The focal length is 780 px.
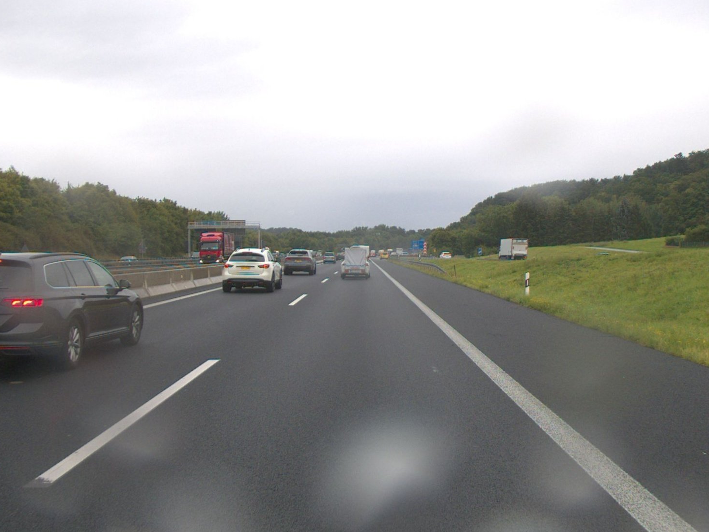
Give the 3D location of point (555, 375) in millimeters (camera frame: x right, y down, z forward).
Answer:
(2585, 1343, 10026)

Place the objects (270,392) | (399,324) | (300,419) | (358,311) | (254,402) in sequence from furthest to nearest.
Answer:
(358,311), (399,324), (270,392), (254,402), (300,419)

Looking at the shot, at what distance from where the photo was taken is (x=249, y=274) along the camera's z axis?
29230 millimetres

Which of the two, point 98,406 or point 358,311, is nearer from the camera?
point 98,406

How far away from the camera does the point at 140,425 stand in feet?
22.8

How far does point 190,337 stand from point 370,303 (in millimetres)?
10263

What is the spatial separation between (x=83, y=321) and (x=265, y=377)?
8.50 ft

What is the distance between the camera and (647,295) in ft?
83.4

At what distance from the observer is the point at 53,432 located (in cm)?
675

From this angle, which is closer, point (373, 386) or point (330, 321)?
point (373, 386)

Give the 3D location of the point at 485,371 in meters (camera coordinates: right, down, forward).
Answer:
(1.74, 1.34, 10.41)

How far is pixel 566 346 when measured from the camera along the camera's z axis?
13.1 m

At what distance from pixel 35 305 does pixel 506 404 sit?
5440 millimetres

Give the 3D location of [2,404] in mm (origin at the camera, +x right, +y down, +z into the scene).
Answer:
(-3661, 1367, 8306)

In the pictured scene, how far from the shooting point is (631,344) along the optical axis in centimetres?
1374

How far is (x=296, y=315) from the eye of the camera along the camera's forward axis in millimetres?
19086

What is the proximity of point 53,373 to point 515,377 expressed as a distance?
562 centimetres

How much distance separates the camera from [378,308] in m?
22.1

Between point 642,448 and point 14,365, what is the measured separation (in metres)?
6.61

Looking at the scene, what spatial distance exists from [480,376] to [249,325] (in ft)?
26.9

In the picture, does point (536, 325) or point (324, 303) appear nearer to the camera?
point (536, 325)

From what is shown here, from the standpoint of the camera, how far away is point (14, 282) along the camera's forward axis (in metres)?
8.98

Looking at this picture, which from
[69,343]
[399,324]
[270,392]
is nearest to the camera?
[270,392]
